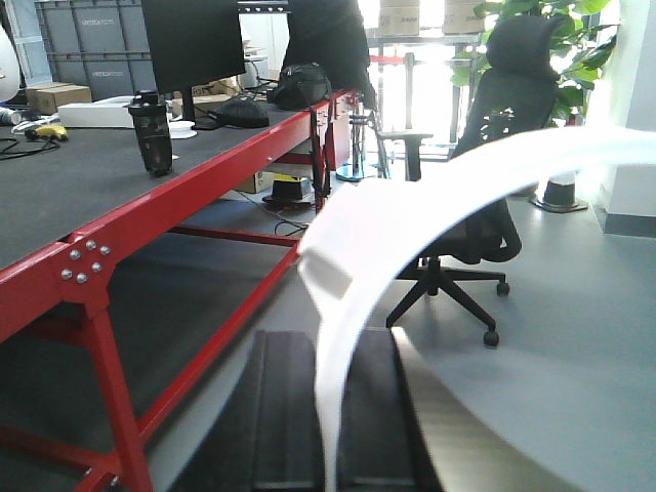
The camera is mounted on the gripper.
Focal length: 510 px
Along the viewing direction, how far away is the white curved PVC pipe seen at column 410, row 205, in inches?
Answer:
Depth: 3.8 in.
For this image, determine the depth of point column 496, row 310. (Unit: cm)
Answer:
It's 199.5 cm away.
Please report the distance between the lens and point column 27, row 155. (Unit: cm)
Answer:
It's roughly 153.2 cm from the lens.
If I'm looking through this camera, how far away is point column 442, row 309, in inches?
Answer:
Roughly 79.7 in.
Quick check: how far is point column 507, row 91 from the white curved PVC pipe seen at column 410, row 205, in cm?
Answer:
Just about 188.9 cm.
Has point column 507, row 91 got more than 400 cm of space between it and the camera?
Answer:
No
